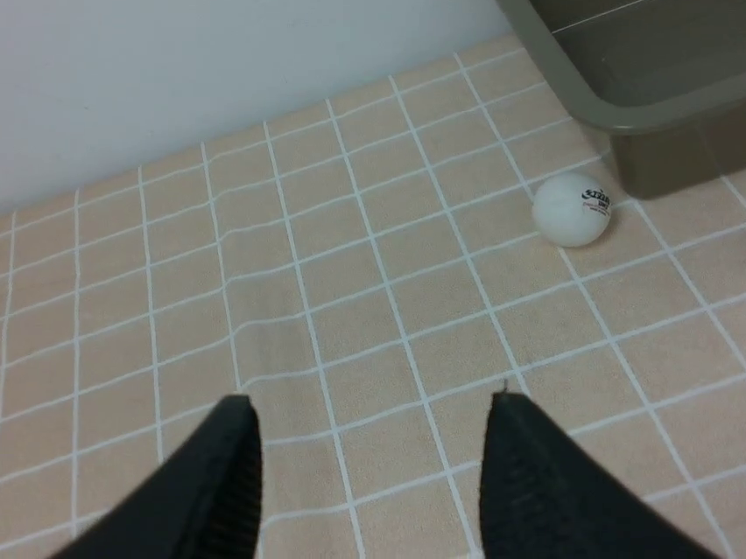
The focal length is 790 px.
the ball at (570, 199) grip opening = 1.5 in
